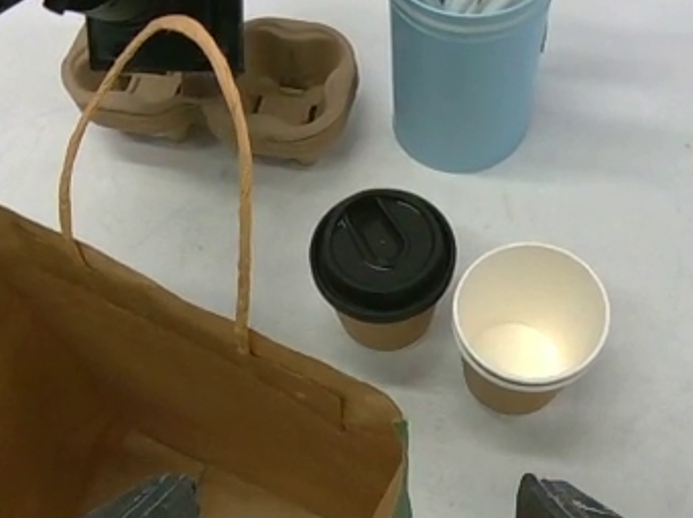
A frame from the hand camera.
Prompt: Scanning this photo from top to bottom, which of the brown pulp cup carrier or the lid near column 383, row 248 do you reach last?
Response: the lid

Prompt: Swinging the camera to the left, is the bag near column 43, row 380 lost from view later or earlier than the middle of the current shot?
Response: later

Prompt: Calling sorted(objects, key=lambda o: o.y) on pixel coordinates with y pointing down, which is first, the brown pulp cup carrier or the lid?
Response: the brown pulp cup carrier

